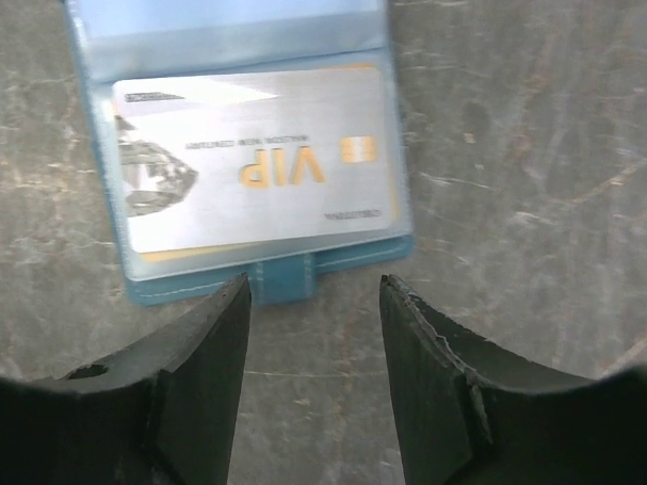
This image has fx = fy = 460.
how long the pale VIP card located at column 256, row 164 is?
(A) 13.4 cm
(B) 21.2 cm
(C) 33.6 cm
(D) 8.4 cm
(D)
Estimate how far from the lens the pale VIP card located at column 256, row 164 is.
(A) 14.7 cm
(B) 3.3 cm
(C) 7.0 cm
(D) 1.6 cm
(A)
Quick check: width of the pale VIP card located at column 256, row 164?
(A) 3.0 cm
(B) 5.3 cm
(B)
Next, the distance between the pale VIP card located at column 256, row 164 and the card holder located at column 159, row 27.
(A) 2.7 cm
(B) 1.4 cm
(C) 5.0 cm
(C)
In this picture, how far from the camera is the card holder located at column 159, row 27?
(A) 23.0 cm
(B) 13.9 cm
(B)
